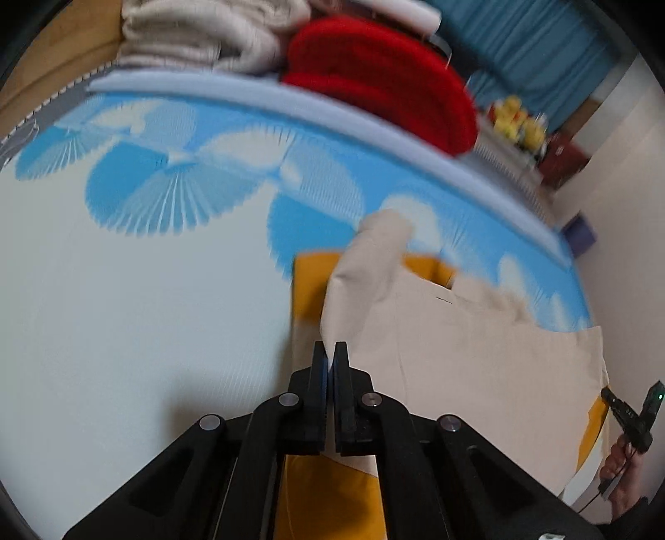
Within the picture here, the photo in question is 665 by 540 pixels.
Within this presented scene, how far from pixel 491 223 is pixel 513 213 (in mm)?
216

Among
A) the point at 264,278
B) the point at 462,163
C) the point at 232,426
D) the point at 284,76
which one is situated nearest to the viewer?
the point at 232,426

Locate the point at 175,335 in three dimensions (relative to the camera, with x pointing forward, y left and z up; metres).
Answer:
(0.185, 0.131, -0.045)

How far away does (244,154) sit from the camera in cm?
32.7

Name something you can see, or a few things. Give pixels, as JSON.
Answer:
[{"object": "beige garment", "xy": [477, 353]}]

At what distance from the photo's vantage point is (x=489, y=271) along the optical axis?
433 mm

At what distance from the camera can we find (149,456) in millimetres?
126

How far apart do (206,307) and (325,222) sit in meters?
0.18

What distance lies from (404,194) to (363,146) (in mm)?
141

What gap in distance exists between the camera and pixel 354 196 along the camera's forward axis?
370 mm

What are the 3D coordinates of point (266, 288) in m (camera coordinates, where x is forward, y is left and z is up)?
(0.243, 0.062, -0.006)

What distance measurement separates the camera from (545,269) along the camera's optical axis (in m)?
0.64

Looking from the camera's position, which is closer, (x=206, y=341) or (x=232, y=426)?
(x=232, y=426)

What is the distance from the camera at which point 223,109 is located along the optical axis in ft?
1.23

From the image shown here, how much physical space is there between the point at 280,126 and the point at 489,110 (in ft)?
4.88

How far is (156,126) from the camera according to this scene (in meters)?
0.29

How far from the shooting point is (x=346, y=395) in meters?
0.08

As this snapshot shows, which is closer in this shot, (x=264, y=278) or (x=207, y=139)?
(x=264, y=278)
